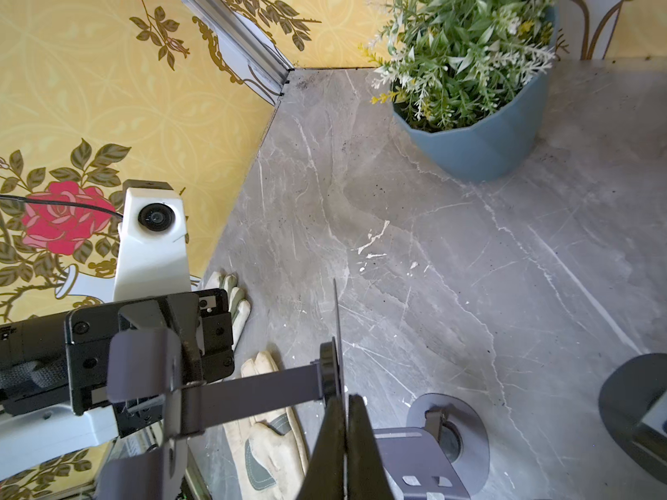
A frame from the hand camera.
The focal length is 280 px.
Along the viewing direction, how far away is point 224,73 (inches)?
23.3in
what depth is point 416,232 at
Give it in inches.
14.2in
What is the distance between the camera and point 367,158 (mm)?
439mm
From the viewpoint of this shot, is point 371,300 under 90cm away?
yes
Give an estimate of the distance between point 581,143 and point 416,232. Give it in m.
0.184m
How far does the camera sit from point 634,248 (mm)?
238mm
